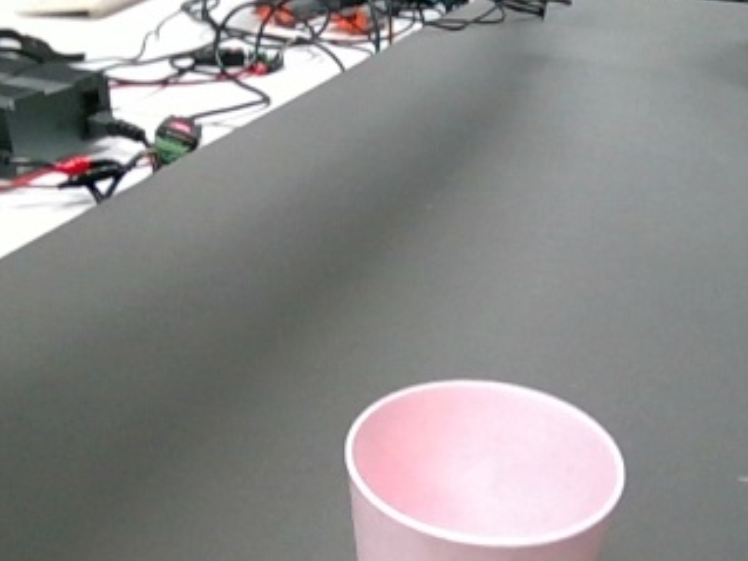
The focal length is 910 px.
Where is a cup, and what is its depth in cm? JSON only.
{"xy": [484, 548], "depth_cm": 22.0}
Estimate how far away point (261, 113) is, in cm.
86.4
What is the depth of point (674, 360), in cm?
47.1
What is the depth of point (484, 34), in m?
1.24
